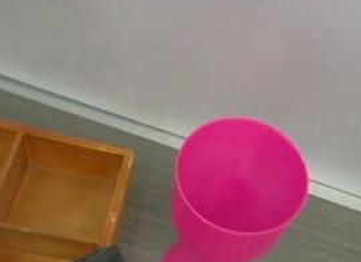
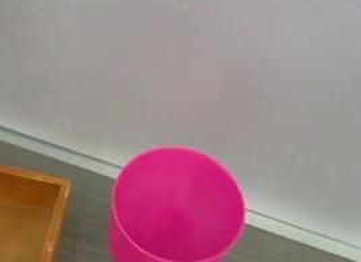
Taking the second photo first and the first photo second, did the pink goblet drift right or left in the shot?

Right

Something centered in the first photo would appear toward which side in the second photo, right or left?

Left

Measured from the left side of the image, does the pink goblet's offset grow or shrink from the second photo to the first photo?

Grow

